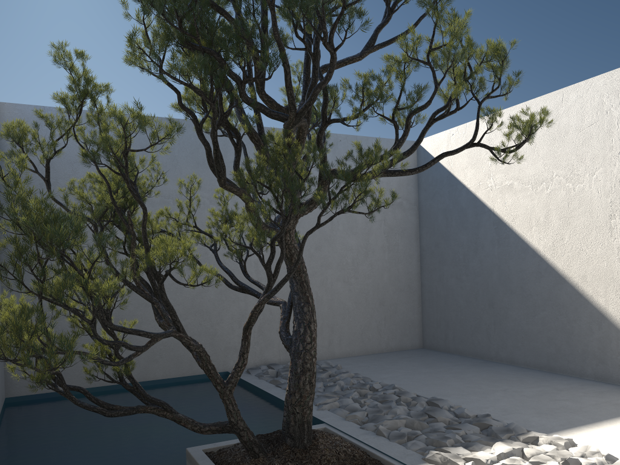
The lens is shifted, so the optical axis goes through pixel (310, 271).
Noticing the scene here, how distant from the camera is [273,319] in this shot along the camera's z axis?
6.19 metres

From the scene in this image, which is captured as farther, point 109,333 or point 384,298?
point 384,298

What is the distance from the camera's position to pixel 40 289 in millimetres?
1606

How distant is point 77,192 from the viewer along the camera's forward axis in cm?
274

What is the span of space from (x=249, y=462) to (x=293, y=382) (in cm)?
51

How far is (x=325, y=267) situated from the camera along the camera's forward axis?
6493 mm

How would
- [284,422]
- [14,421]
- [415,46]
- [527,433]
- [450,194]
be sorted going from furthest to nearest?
1. [450,194]
2. [14,421]
3. [527,433]
4. [284,422]
5. [415,46]

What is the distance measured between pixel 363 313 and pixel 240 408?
2.63m

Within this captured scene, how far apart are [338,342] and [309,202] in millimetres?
3822

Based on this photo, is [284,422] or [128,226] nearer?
[128,226]

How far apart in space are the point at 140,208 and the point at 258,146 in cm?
293

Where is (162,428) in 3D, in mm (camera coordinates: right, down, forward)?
(-1105, 1177, 4015)

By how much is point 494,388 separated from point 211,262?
315 cm

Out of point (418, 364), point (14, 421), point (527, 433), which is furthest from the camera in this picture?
point (418, 364)

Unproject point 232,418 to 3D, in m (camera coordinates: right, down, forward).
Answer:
(-0.41, 0.79, 2.86)

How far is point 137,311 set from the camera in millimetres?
5514

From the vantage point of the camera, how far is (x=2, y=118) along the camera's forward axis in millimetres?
4988

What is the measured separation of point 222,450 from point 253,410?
119cm

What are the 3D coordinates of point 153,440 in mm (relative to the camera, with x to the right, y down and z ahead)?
(-1090, 1178, 3731)

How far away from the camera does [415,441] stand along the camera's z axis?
10.9ft

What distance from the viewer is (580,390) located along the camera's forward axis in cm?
455

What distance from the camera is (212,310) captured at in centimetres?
587

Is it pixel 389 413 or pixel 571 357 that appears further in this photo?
pixel 571 357
